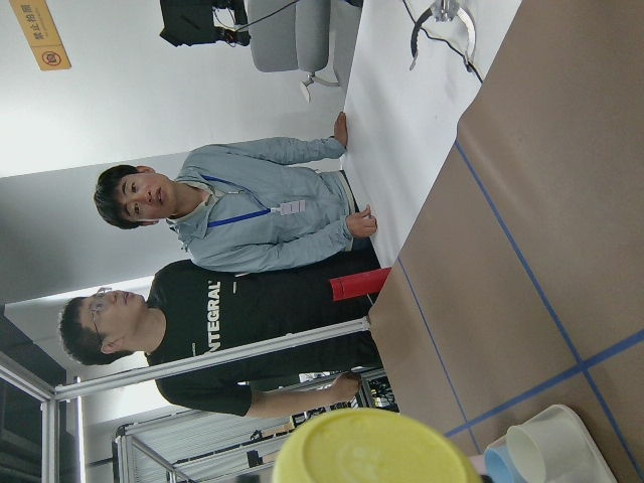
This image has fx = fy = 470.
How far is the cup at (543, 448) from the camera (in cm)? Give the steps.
Actual size ≈ 9.9 cm
Endpoints: (512, 459), (584, 436)
Size in the image = √((584 - 512)² + (459 - 436)²) = 76 px
Depth = focal length · actual size / size in the image = 470 · 9.9 / 76 = 61.2 cm
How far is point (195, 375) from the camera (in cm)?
138.4
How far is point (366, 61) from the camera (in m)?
1.362
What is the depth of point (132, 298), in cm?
135.2
